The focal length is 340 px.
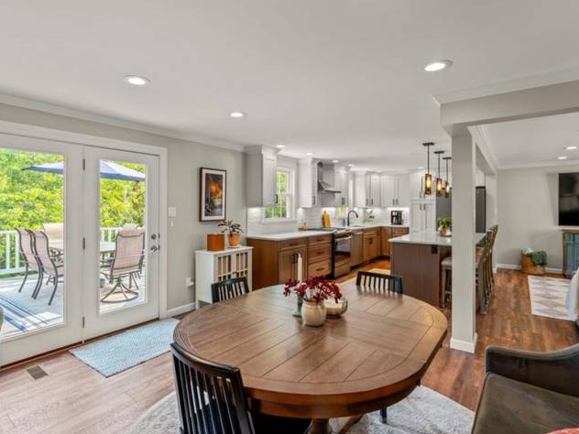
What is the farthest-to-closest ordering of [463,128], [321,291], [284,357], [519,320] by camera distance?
[519,320] → [463,128] → [321,291] → [284,357]

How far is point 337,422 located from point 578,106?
270cm

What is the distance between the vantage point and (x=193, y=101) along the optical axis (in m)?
2.89

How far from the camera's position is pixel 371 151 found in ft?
19.1

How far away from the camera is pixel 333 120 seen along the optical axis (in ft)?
12.1

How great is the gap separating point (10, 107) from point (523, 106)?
4129 mm

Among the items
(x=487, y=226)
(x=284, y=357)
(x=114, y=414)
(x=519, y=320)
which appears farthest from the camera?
(x=487, y=226)

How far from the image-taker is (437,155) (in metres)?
6.35

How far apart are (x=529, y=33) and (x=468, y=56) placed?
32 centimetres

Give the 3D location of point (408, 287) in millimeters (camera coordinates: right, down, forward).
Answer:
(1638, 991, 4884)

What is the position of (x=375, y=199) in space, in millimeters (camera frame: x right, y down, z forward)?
(2252, -484, 9219)

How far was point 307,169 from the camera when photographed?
6518mm

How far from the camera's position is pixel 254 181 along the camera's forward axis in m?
5.15

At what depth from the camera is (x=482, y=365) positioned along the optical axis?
307 centimetres

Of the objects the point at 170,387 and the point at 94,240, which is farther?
the point at 94,240

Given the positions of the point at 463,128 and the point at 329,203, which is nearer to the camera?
the point at 463,128

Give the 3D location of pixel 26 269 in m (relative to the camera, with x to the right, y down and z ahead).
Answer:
(-2.37, 0.47, 2.83)

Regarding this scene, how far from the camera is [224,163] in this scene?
16.0ft

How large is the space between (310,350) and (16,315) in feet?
9.28

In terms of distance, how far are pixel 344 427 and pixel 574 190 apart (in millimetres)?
7653

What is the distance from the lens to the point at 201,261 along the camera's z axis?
4352 millimetres

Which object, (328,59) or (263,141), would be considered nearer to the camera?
(328,59)

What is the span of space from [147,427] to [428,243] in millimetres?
3862
